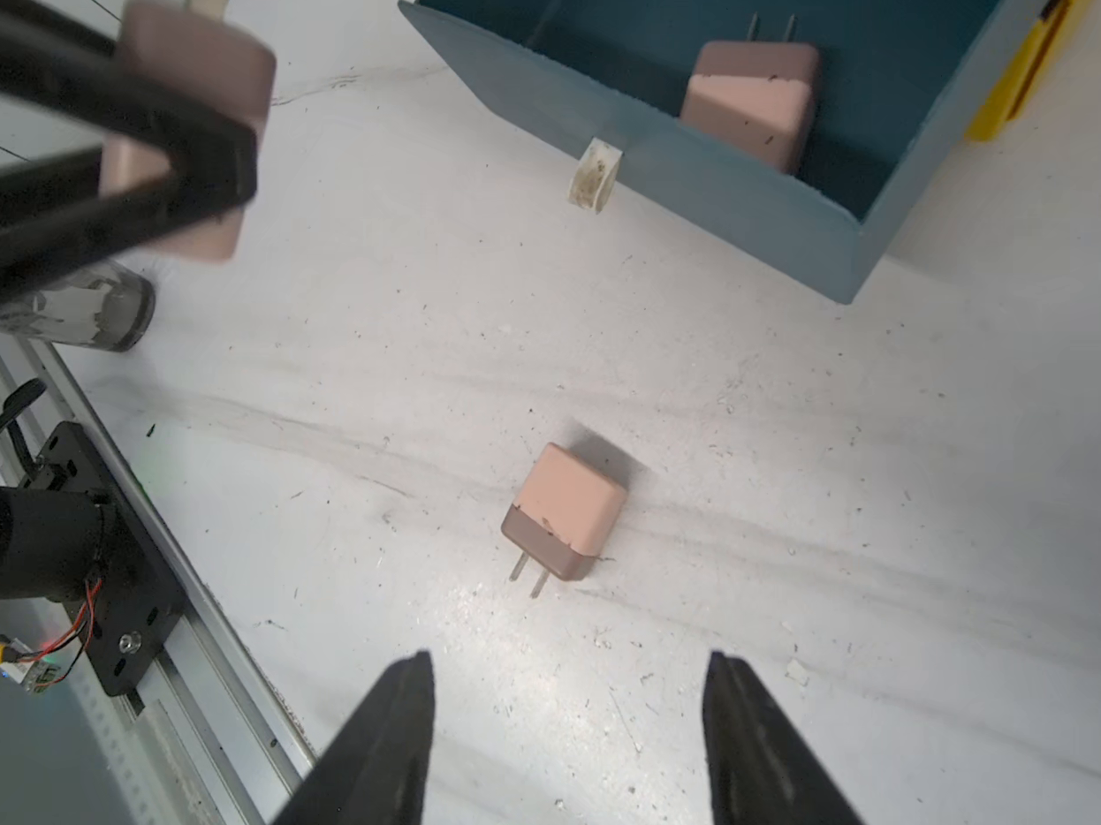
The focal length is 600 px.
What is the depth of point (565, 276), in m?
0.328
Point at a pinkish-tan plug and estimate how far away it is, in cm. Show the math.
Position in the image: (563, 516)
Edge pixels: (514, 503), (599, 553)
Size in the image = √((599 − 514)² + (553 − 503)²) = 99 px
Physical size ≈ 4.3 cm
Depth = focal length × physical size / size in the image = 600 × 4.3 / 99 = 26.1 cm
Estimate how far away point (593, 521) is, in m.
0.259
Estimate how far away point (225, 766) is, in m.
0.327
